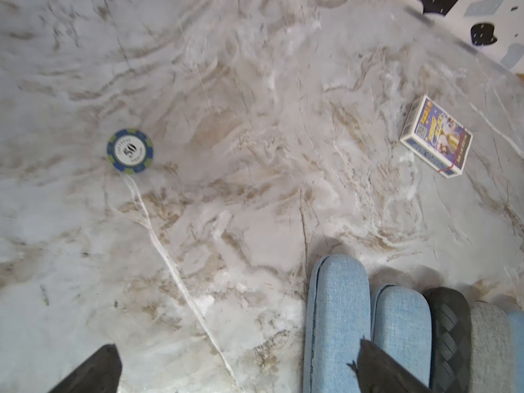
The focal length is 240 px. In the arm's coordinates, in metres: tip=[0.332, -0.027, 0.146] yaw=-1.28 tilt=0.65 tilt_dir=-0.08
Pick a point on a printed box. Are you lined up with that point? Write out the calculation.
Printed box: at (437, 138)
Going straight down, the gripper lands at: (199, 293)
Error right in the image ≈ 0.288 m
Error up in the image ≈ 0.164 m
Image right, in the arm's axes = (cos(yaw), sin(yaw)) = (cos(-1.28), sin(-1.28)) = (0.287, -0.958)
Image up, in the arm's axes = (-sin(yaw), cos(yaw)) = (0.958, 0.287)
Move = error right * image right + error up * image up = 0.288 * (0.287, -0.958) + 0.164 * (0.958, 0.287) = (0.240, -0.229) m
New position = tip + move = (0.332, -0.027) + (0.240, -0.229) = (0.572, -0.256) m
Length of the move = sqrt(0.240^2 + (-0.229)^2) = 0.332 m
Lined up (within 0.02 m)? 0.332 >= 0.02, so no
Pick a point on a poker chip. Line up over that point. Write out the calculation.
Poker chip: at (129, 145)
Going straight down, the gripper lands at: (199, 293)
Error right in the image ≈ -0.066 m
Error up in the image ≈ 0.128 m
Image right, in the arm's axes = (cos(yaw), sin(yaw)) = (cos(-1.28), sin(-1.28)) = (0.287, -0.958)
Image up, in the arm's axes = (-sin(yaw), cos(yaw)) = (0.958, 0.287)
Move = error right * image right + error up * image up = -0.066 * (0.287, -0.958) + 0.128 * (0.958, 0.287) = (0.104, 0.100) m
New position = tip + move = (0.332, -0.027) + (0.104, 0.100) = (0.436, 0.073) m
Length of the move = sqrt(0.104^2 + 0.100^2) = 0.144 m
Lined up before moving (within 0.02 m)? 0.144 >= 0.02, so no
